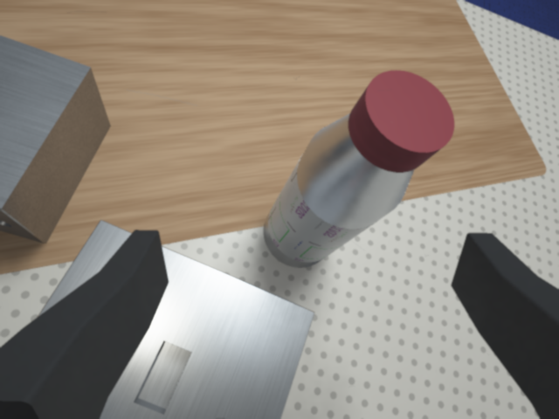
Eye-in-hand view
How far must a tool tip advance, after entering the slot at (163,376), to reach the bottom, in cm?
1.6 cm
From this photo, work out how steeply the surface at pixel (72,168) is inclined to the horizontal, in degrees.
90 deg
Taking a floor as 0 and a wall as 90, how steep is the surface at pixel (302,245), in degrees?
90 deg
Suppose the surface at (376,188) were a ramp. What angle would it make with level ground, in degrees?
70 deg
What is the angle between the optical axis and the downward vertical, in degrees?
25 deg
